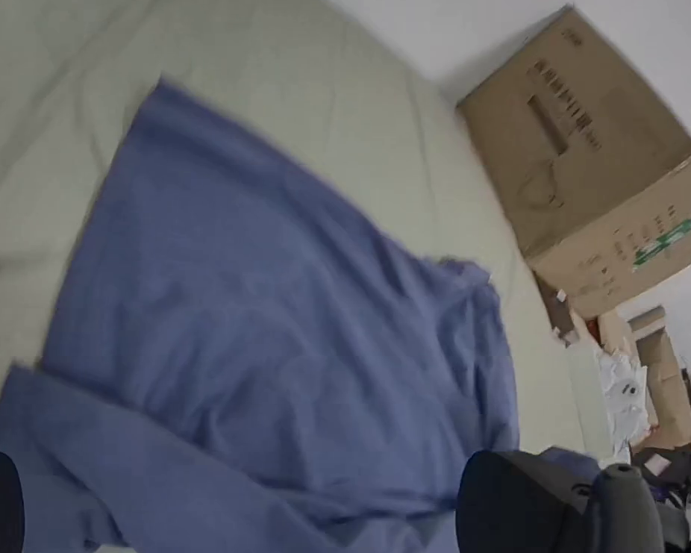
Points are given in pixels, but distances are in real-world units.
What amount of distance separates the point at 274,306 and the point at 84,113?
0.726 ft

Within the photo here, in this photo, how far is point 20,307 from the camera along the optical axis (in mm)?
192

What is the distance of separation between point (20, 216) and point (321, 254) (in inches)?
10.34

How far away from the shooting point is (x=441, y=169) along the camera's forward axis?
0.804 m

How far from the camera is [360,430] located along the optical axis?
13.36 inches

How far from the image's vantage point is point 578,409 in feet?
2.814

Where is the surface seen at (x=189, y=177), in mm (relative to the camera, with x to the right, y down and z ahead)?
(-127, -82, 326)

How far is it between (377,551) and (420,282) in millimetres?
307

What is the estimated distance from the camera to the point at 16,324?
18.7cm

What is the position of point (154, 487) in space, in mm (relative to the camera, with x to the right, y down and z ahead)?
(-99, 119, 200)

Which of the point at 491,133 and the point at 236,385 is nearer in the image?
the point at 236,385

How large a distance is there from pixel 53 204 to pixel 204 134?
0.167 metres

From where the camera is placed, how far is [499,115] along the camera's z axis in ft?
3.745

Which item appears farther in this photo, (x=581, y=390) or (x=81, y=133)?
(x=581, y=390)

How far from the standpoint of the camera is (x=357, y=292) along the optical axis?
1.375 ft

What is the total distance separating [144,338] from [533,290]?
87.1 cm

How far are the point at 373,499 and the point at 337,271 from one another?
211 mm

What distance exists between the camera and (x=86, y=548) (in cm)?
16.3

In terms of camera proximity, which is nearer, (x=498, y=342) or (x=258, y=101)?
(x=258, y=101)

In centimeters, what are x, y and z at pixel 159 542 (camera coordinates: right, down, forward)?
(-9.4, 15.0, 19.0)

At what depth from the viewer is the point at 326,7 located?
2.873ft

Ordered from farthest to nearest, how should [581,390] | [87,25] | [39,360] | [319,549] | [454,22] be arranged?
[454,22] > [581,390] > [87,25] > [319,549] > [39,360]

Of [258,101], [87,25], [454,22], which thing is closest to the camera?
[87,25]
